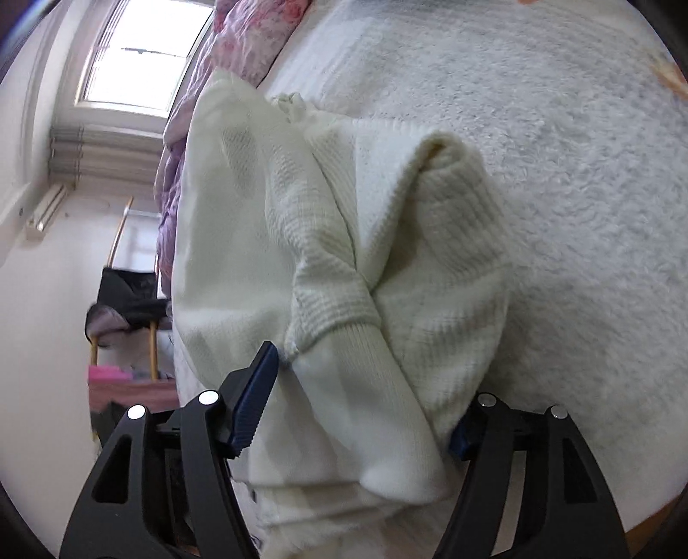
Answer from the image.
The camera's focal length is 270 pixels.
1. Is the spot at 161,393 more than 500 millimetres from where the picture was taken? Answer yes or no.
Yes.
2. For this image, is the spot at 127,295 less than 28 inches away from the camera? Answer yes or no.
No.
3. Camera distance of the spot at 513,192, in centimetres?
12.0 centimetres.
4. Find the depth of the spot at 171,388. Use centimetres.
126.2 centimetres.
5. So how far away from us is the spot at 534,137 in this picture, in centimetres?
10.5 centimetres.
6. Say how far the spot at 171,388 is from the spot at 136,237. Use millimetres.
1935 millimetres.
